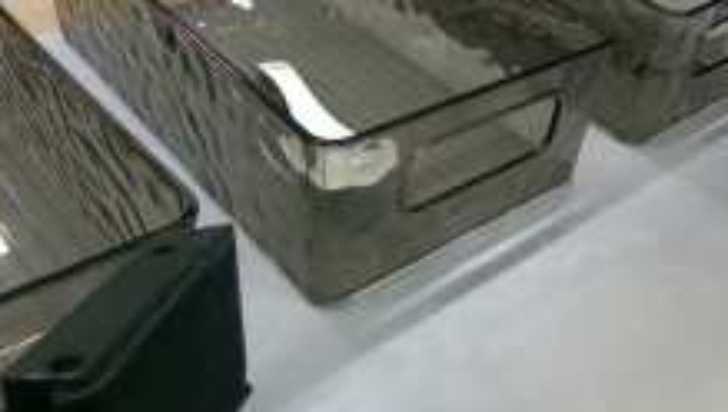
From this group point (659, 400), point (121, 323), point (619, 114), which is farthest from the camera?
point (619, 114)

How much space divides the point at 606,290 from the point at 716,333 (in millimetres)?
46

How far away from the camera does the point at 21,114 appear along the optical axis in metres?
0.317

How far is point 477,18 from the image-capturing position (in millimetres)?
360

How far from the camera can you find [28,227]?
11.76 inches

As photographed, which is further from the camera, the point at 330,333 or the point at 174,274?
the point at 330,333

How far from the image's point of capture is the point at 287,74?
1.218ft

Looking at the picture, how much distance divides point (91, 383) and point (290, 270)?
0.216 m

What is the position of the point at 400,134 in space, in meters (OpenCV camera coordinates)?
(0.013, -0.024, 0.239)

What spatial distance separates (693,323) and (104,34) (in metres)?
0.294

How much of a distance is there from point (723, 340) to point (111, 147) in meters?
0.231

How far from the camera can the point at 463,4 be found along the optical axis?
14.38 inches

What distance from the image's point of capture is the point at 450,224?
29.2 centimetres

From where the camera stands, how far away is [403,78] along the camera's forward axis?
0.403 m

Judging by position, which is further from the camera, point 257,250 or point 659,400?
point 257,250

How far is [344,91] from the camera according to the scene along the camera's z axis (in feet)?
1.279

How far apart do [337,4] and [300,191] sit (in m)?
0.245

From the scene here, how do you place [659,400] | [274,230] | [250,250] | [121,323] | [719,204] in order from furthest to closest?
[719,204]
[250,250]
[274,230]
[659,400]
[121,323]

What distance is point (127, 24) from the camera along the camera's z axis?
0.325 m

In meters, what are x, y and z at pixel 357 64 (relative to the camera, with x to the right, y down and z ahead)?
(-0.002, -0.079, 0.411)

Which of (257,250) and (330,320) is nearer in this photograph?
(330,320)

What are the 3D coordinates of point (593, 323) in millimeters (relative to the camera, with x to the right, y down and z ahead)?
(90, 46, 272)
